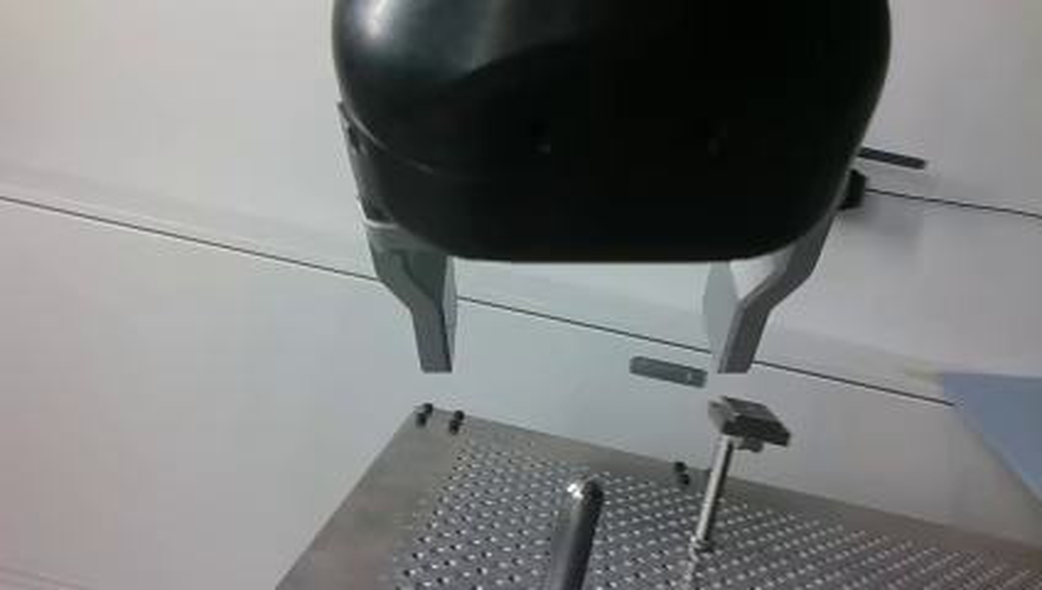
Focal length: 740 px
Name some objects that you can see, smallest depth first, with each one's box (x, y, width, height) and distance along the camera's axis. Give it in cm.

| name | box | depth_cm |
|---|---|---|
| metal rod | [543, 479, 62, 111] | 21.4 |
| perforated metal plate | [280, 415, 762, 175] | 53.2 |
| metal rod | [693, 435, 47, 116] | 54.3 |
| blue sheet | [936, 374, 106, 125] | 103.2 |
| gray metal bar | [629, 356, 79, 32] | 114.2 |
| metal rod | [858, 148, 68, 22] | 126.0 |

